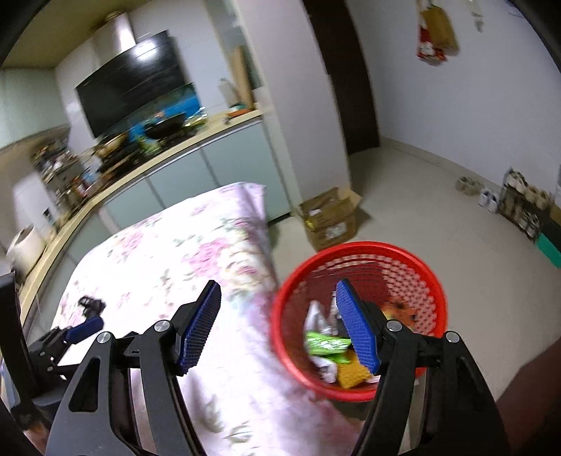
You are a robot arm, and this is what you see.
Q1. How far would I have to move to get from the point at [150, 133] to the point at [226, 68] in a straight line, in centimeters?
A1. 78.5

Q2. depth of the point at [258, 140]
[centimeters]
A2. 117.2

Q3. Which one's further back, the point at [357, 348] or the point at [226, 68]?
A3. point at [226, 68]

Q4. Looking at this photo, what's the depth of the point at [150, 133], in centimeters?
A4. 106.7

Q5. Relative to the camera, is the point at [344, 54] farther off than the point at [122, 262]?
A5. Yes.

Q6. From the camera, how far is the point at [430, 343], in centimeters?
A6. 6.4

